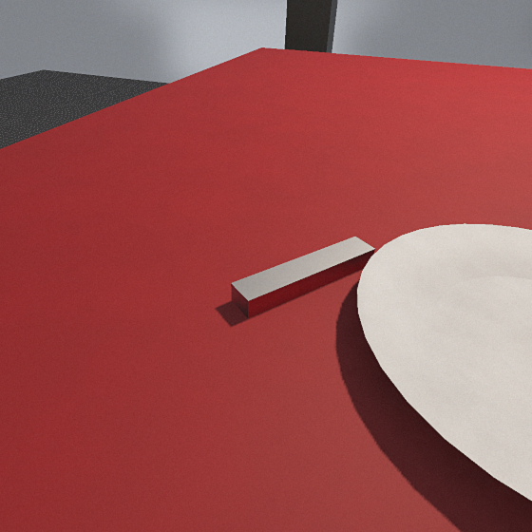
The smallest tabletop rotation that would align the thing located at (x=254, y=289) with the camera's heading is 54 deg.
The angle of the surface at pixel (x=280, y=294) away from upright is 0 deg.
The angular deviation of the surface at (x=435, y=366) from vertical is 72 deg.
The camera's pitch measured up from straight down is 54 deg.
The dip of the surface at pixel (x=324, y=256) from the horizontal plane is 0 deg.
